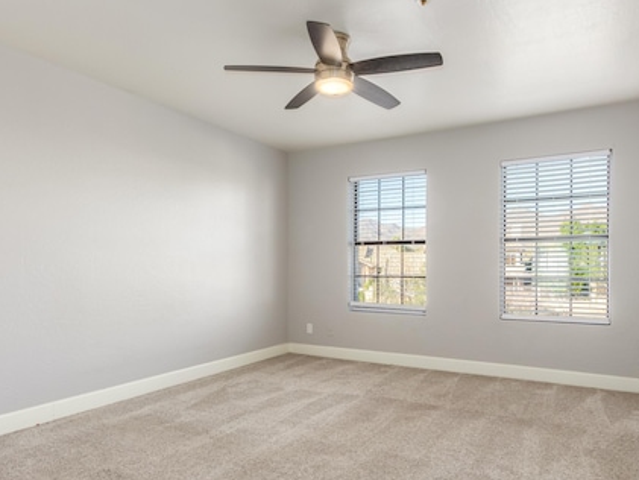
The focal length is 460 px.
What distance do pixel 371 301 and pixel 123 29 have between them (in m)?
3.78

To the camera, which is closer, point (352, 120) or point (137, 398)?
point (137, 398)

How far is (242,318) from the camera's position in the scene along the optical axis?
17.5ft

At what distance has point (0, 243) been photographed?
10.6 feet

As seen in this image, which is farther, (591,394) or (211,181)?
(211,181)

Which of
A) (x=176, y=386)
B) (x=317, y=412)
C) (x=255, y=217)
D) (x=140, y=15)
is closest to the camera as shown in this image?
(x=140, y=15)

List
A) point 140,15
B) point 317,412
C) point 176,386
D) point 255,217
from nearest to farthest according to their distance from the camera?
point 140,15 → point 317,412 → point 176,386 → point 255,217

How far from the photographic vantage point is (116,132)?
407 cm

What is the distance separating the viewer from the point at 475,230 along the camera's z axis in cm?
488

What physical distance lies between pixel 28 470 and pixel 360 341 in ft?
12.0

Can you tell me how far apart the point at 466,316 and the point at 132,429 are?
3370mm

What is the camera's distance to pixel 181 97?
4308 millimetres

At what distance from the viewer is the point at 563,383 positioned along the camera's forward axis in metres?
4.31

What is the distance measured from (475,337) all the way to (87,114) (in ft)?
13.7

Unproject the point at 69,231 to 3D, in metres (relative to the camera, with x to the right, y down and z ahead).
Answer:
(-1.93, -0.05, 3.66)

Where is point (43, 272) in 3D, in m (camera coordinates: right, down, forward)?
(-2.02, 0.25, 3.46)

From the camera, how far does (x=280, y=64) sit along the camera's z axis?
142 inches

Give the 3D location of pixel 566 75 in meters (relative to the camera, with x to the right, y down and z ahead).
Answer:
(1.94, -1.28, 3.67)

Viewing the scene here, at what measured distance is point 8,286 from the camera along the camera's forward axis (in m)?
3.25

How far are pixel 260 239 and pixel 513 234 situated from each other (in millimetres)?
2885

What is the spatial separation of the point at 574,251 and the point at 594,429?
191cm

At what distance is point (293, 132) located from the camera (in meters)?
5.31

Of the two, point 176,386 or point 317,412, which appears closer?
point 317,412
